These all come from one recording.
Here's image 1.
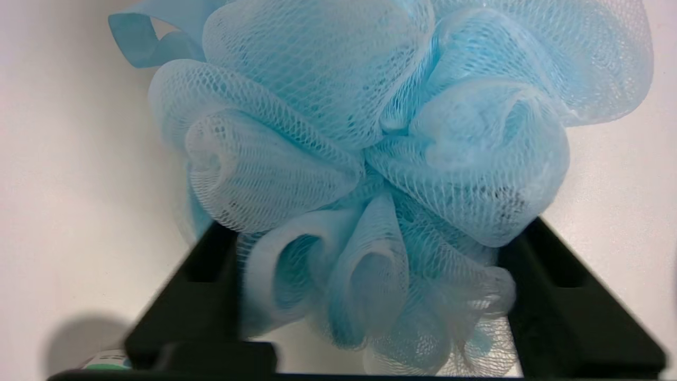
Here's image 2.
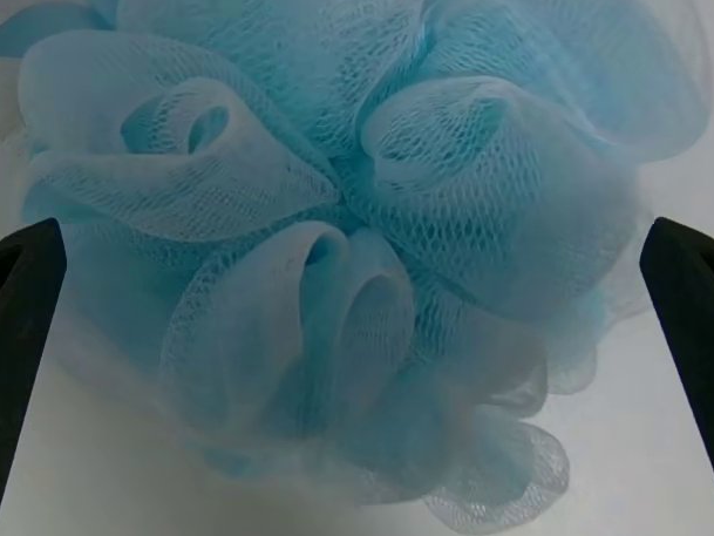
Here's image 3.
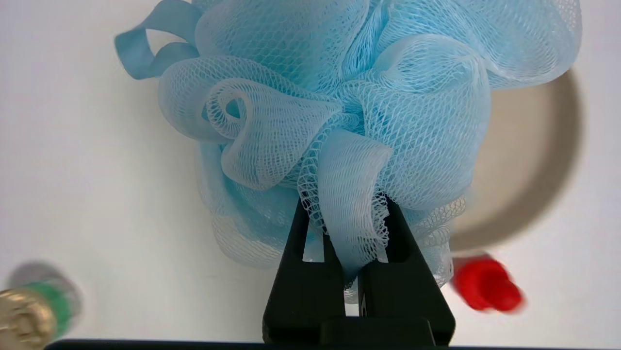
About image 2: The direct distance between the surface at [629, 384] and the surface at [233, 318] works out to 164 millimeters.
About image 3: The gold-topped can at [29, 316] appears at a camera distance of 277 millimeters.
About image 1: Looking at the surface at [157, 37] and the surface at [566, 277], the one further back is the surface at [157, 37].
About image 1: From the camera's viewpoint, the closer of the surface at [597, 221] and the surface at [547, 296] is the surface at [547, 296].
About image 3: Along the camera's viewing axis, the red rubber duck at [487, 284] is 265 millimeters out.
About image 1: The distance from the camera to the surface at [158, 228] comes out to 180 millimeters.
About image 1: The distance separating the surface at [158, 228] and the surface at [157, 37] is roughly 93 millimeters.
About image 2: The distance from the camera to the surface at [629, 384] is 246 millimeters.
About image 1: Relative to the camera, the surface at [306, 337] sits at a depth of 185 millimeters.
